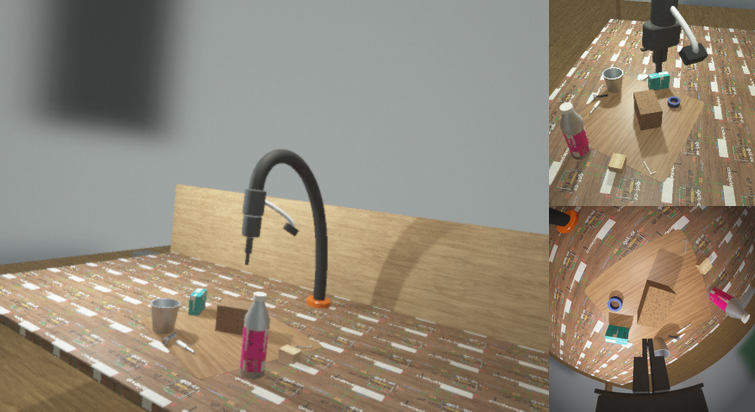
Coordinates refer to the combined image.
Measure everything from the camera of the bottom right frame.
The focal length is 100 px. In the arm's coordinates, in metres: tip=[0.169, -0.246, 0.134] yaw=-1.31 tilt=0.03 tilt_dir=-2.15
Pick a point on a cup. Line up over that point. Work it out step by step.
Cup: at (659, 346)
Spot straight below the gripper: (643, 307)
Offset right in the picture ≈ 0.063 m
Offset up in the picture ≈ -0.179 m
Picture right, in the arm's axes = (cos(yaw), sin(yaw)) = (cos(-1.31), sin(-1.31)) = (0.258, -0.966)
Picture up, in the arm's axes = (-sin(yaw), cos(yaw)) = (0.966, 0.258)
Move = offset right * picture right + offset up * picture up = 0.063 * (0.258, -0.966) + (-0.179) * (0.966, 0.258) = (-0.157, -0.107) m
New position = tip + move = (0.169, -0.246) + (-0.157, -0.107) = (0.012, -0.353) m
Length of the move = sqrt((-0.157)^2 + (-0.107)^2) = 0.190 m
Lined up already (within 0.02 m)? 0.190 >= 0.02, so no
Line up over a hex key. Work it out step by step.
Hex key: at (686, 243)
Spot straight below the gripper: (643, 307)
Offset right in the picture ≈ 0.133 m
Offset up in the picture ≈ 0.183 m
Picture right, in the arm's axes = (cos(yaw), sin(yaw)) = (cos(-1.31), sin(-1.31)) = (0.258, -0.966)
Picture up, in the arm's axes = (-sin(yaw), cos(yaw)) = (0.966, 0.258)
Move = offset right * picture right + offset up * picture up = 0.133 * (0.258, -0.966) + 0.183 * (0.966, 0.258) = (0.211, -0.081) m
New position = tip + move = (0.169, -0.246) + (0.211, -0.081) = (0.380, -0.327) m
Length of the move = sqrt(0.211^2 + (-0.081)^2) = 0.226 m
Lined up already (within 0.02 m)? 0.226 >= 0.02, so no
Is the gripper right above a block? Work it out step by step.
Block: at (704, 265)
Spot straight below the gripper: (643, 307)
Offset right in the picture ≈ 0.193 m
Offset up in the picture ≈ 0.120 m
Picture right, in the arm's axes = (cos(yaw), sin(yaw)) = (cos(-1.31), sin(-1.31)) = (0.258, -0.966)
Picture up, in the arm's axes = (-sin(yaw), cos(yaw)) = (0.966, 0.258)
Move = offset right * picture right + offset up * picture up = 0.193 * (0.258, -0.966) + 0.120 * (0.966, 0.258) = (0.166, -0.155) m
New position = tip + move = (0.169, -0.246) + (0.166, -0.155) = (0.335, -0.401) m
Length of the move = sqrt(0.166^2 + (-0.155)^2) = 0.227 m
Lined up (within 0.02 m)? 0.227 >= 0.02, so no
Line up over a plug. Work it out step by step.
Plug: at (683, 328)
Spot straight below the gripper: (643, 307)
Offset right in the picture ≈ 0.173 m
Offset up in the picture ≈ -0.142 m
Picture right, in the arm's axes = (cos(yaw), sin(yaw)) = (cos(-1.31), sin(-1.31)) = (0.258, -0.966)
Picture up, in the arm's axes = (-sin(yaw), cos(yaw)) = (0.966, 0.258)
Move = offset right * picture right + offset up * picture up = 0.173 * (0.258, -0.966) + (-0.142) * (0.966, 0.258) = (-0.093, -0.204) m
New position = tip + move = (0.169, -0.246) + (-0.093, -0.204) = (0.076, -0.450) m
Length of the move = sqrt((-0.093)^2 + (-0.204)^2) = 0.224 m
Lined up already (within 0.02 m)? 0.224 >= 0.02, so no
